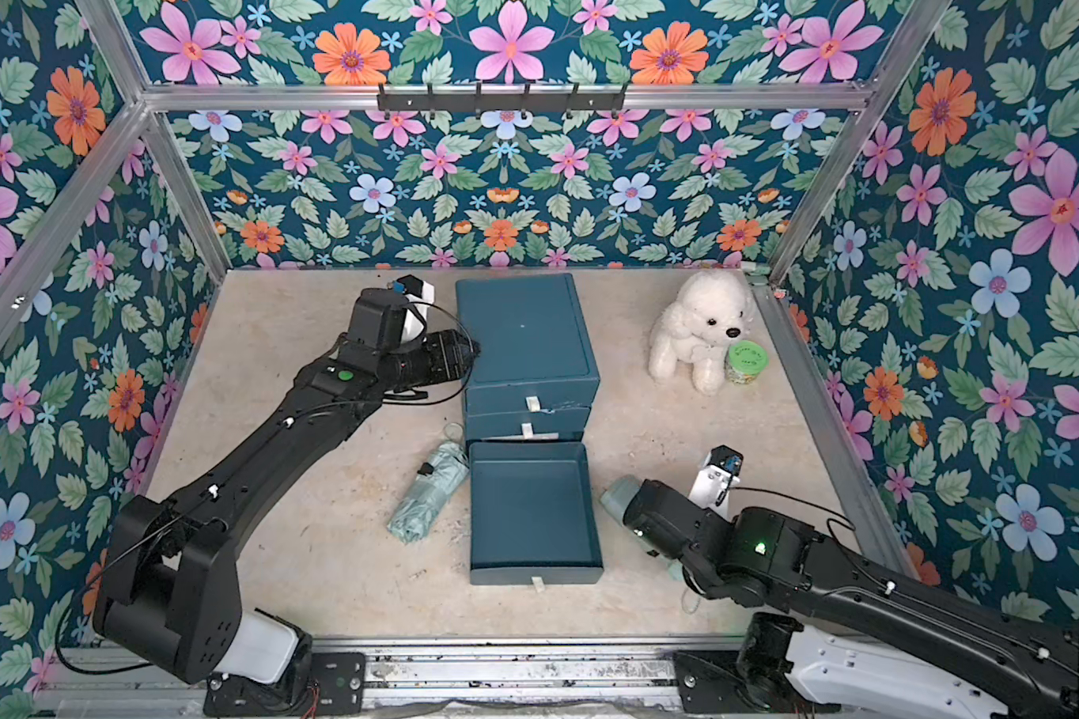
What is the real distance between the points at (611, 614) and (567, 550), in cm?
10.1
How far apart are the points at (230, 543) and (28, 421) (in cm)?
50.8
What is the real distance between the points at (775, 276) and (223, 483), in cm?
117.8
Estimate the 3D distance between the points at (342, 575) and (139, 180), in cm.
72.9
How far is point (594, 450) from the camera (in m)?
0.966
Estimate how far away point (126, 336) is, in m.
0.960
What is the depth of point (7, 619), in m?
0.713
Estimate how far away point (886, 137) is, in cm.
94.9
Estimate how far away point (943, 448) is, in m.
0.844
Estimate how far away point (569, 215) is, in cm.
116.5
